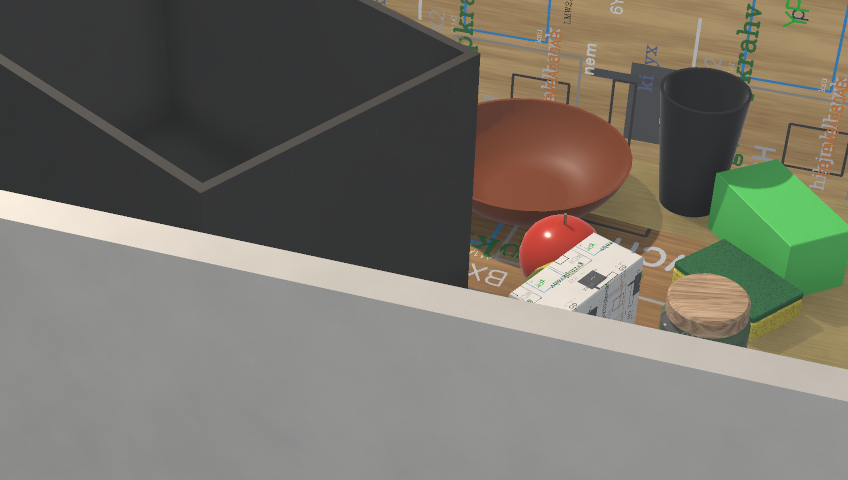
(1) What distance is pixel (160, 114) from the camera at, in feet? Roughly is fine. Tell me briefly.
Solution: Estimated at 5 ft.
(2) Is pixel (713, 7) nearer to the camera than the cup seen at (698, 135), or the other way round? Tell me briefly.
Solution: The cup seen at (698, 135) is nearer the lens.
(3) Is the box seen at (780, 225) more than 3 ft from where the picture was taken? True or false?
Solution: true
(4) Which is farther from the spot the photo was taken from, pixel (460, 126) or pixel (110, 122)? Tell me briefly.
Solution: That's pixel (110, 122).
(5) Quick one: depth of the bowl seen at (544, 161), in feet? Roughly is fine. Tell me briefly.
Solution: Estimated at 5 ft.
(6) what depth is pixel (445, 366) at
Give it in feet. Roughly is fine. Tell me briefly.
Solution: Somewhere near 2 ft.
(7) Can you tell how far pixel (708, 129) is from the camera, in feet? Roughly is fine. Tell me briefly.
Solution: It's roughly 4 ft from the lens.
